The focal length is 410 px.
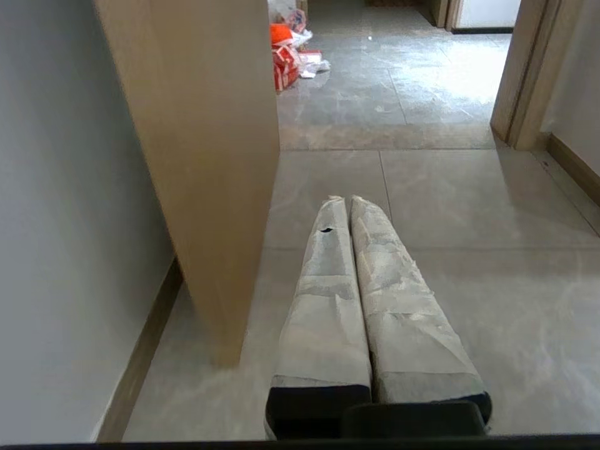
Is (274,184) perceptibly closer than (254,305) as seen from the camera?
No

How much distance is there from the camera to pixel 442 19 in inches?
123.89

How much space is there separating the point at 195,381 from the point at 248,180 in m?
0.47

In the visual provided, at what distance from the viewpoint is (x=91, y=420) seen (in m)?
0.69

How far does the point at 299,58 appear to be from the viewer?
87.54 inches

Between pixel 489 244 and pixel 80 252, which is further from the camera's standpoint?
pixel 489 244

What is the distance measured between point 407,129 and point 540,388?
4.053 ft

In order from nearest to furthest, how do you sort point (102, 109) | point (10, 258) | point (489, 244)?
1. point (10, 258)
2. point (102, 109)
3. point (489, 244)

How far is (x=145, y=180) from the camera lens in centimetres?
92.5

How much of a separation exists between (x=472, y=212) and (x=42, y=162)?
3.795 ft

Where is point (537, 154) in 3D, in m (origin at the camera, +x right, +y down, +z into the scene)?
(0.929, -0.275, 1.557)

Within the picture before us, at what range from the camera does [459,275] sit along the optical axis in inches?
42.05

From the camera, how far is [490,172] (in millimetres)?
1472

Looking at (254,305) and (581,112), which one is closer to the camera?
(254,305)

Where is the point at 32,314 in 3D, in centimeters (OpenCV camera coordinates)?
(-36.5, 12.2, 56.0)

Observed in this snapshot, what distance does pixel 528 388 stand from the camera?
0.81 meters

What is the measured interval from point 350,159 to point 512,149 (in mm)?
654

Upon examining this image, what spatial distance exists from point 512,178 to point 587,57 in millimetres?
460

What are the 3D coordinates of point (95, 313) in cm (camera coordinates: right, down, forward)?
(-35.7, 15.6, 71.7)

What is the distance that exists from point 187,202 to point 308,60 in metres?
2.03

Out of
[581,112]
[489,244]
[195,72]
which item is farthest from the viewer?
[581,112]

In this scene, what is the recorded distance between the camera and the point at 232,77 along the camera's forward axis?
0.84 m

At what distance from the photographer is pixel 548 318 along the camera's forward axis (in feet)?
3.09
